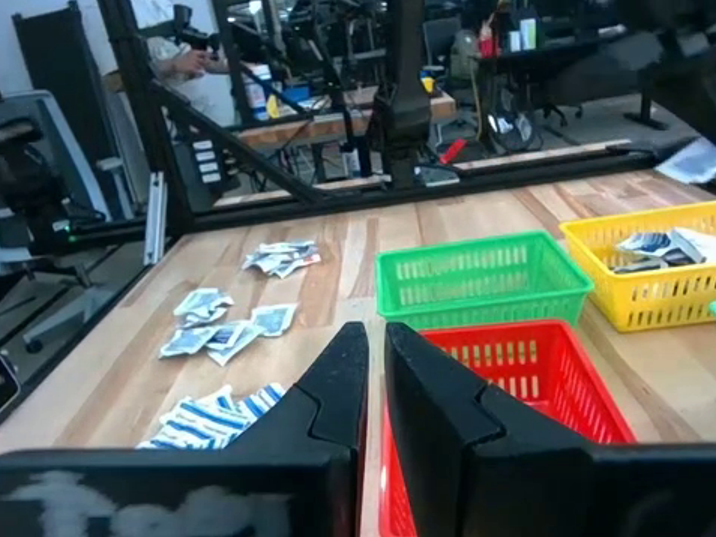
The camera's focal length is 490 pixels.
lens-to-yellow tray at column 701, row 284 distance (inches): 13.8
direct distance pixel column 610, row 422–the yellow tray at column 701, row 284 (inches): 7.2
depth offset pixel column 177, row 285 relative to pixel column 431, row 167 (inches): -8.0
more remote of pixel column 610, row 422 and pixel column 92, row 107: pixel column 92, row 107
